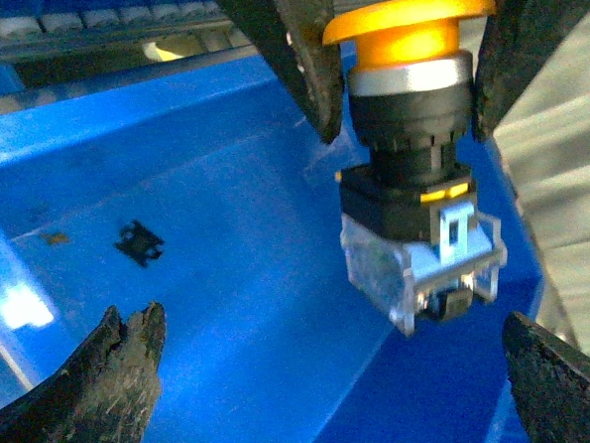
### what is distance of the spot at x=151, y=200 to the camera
about 34.4 cm

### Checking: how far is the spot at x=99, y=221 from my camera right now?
about 30.8 cm

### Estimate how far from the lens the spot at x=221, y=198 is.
about 39.5 cm

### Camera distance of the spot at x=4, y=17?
about 33.8 cm

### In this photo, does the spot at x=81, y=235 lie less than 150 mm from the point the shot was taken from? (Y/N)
N

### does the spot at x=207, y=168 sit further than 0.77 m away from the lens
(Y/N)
N

